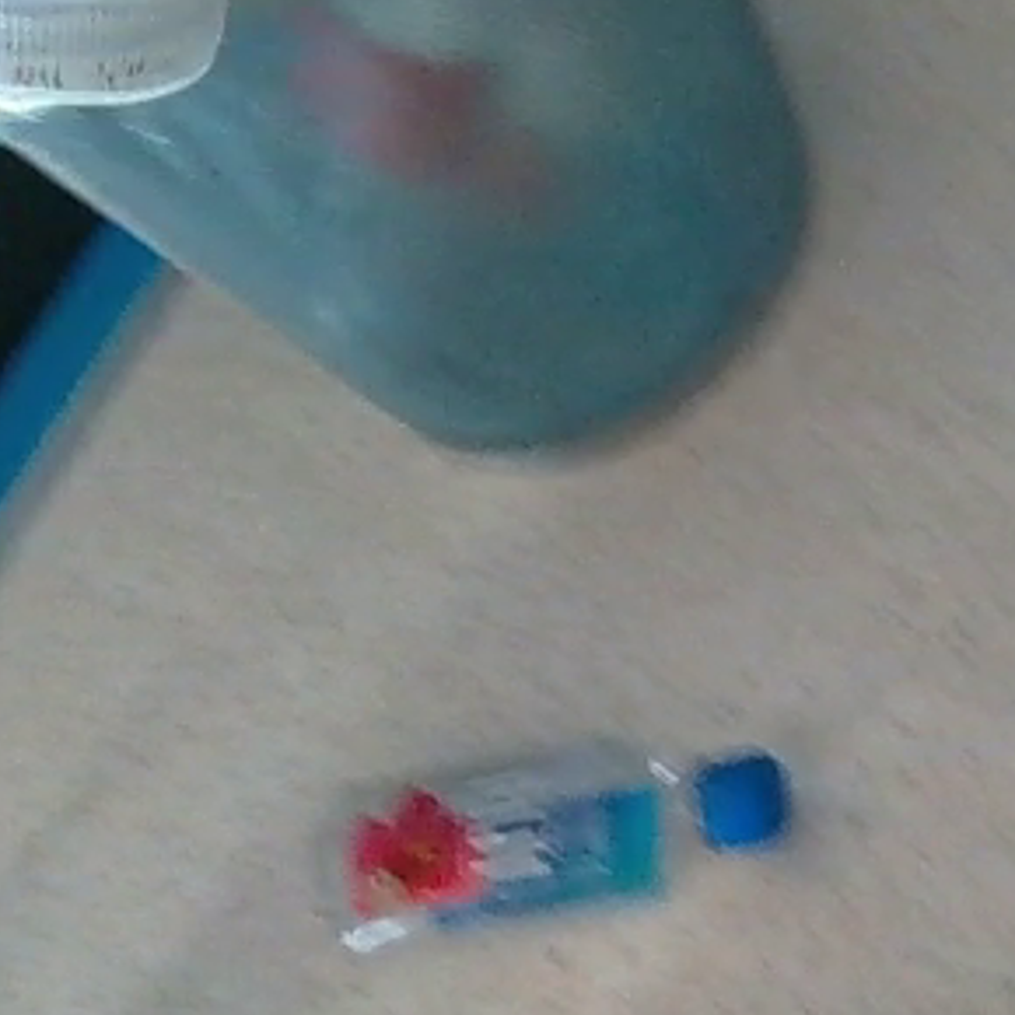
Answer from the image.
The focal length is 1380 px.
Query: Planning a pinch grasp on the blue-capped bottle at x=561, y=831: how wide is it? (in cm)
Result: 5.3 cm
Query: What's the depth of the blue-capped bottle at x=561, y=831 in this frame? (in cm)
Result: 43.1 cm
